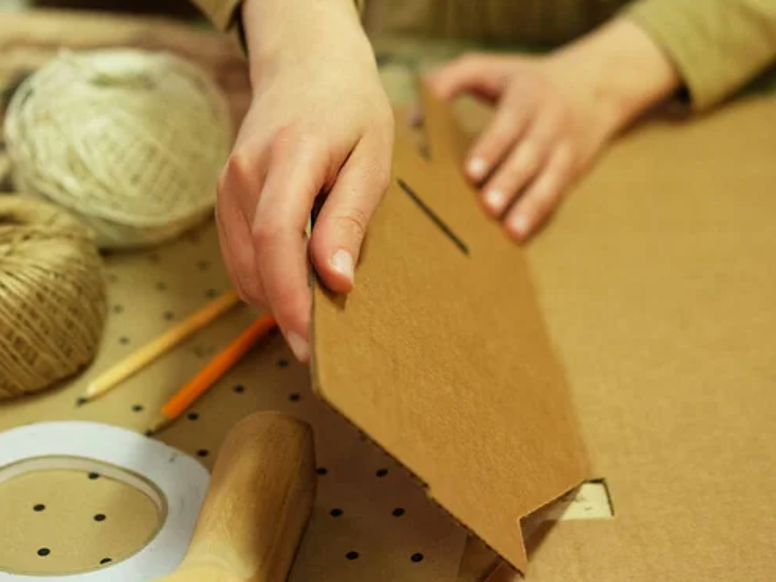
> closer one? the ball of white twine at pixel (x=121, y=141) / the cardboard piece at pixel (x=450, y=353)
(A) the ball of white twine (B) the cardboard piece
B
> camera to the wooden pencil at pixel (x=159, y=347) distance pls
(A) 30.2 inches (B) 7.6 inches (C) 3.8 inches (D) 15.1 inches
A
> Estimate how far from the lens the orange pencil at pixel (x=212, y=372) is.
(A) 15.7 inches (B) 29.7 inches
B
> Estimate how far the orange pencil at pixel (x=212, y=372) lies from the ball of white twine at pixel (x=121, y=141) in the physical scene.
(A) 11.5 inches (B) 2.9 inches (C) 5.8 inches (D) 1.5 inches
C
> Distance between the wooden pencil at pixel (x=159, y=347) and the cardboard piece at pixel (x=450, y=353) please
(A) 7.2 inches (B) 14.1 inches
A
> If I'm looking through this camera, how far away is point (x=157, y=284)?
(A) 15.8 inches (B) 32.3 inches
B
